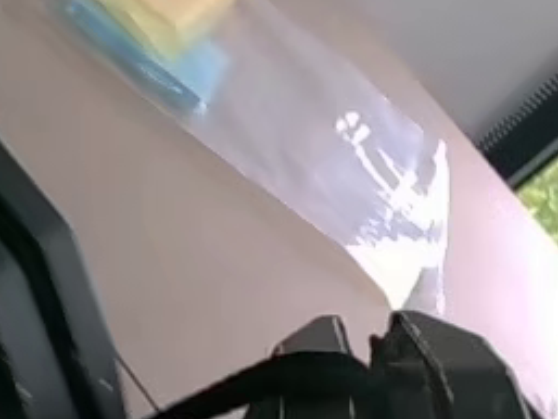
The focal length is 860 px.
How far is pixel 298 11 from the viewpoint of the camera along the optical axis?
1.880ft

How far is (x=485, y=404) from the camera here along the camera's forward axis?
0.236ft

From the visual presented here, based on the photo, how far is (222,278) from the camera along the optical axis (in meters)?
0.358

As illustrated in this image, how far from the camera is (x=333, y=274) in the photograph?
0.411m

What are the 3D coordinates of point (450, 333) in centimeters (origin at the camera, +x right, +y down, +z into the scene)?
(1.7, 1.2, 8.5)

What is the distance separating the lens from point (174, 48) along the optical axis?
1.397 ft

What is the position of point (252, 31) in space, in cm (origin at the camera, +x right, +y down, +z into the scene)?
(-1.5, -10.3, 50.3)

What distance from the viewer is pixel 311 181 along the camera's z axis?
0.446 m

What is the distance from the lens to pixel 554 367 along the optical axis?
1.675ft

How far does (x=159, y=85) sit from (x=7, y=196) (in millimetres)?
332

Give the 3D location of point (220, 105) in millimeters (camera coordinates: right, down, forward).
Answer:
(-29, -52, 433)

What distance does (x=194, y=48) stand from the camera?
1.444 feet

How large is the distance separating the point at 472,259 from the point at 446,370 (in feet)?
1.499

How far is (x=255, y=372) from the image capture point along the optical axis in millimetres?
79

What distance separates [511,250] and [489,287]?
6.7cm
